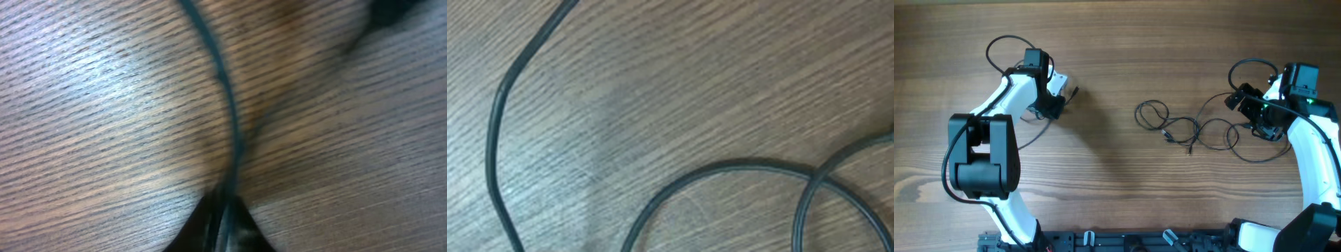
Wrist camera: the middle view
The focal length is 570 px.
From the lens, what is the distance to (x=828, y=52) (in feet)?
0.612

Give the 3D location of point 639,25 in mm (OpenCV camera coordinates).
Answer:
(-12, -36, 207)

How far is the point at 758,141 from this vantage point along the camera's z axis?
0.198m

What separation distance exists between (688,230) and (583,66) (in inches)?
2.90

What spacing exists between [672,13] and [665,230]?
81 millimetres

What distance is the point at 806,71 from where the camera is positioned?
190mm

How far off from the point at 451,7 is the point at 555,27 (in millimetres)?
60

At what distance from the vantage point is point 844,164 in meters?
0.190

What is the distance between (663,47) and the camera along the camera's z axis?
0.671ft

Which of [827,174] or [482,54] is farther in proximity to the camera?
[482,54]

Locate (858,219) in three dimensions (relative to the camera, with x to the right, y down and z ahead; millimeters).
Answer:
(63, 32, 191)

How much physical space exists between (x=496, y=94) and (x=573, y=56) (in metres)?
0.038

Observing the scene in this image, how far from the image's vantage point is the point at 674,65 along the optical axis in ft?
0.669

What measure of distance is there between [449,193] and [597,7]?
110 mm

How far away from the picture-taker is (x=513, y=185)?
9.25 inches

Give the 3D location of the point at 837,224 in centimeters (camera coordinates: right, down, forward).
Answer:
(5.6, 3.4, 19.3)

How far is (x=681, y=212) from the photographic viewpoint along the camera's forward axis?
8.33 inches

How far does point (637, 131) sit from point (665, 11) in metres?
0.045

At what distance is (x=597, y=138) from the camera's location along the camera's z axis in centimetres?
21.8
